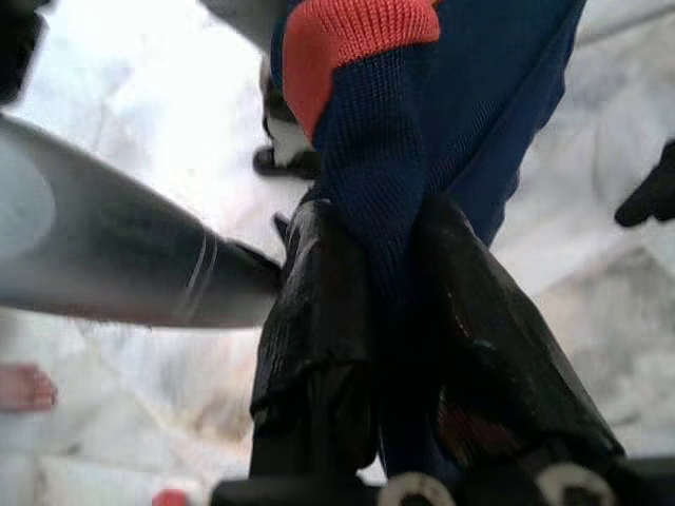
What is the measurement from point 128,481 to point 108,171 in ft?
2.702

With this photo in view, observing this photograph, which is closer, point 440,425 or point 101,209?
point 440,425

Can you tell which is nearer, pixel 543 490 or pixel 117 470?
pixel 543 490

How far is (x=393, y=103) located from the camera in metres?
0.069

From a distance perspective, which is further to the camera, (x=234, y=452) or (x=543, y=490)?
(x=234, y=452)

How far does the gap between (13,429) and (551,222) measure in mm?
1167

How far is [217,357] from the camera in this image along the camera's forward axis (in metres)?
0.842

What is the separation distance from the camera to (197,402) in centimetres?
83.0

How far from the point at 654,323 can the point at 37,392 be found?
1.228m

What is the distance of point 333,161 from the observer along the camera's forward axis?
0.071 metres

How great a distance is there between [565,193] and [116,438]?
3.367 ft

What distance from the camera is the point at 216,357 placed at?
2.764 ft

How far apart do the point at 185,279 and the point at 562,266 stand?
2.518 ft

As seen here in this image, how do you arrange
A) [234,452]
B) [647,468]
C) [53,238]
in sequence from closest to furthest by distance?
[647,468] < [53,238] < [234,452]

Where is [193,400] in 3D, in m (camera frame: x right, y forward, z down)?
(-0.289, 0.832, 0.302)

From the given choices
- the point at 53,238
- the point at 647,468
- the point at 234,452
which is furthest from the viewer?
the point at 234,452

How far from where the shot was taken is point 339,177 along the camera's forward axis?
0.070 meters

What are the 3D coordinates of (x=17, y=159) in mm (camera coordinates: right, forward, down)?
(-147, 191, -39)

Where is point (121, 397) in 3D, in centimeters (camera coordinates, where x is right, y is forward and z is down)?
(-43.7, 84.2, 30.3)

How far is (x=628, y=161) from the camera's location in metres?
0.871

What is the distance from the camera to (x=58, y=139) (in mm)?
210

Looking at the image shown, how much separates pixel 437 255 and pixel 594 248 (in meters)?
0.906

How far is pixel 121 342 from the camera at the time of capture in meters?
0.872
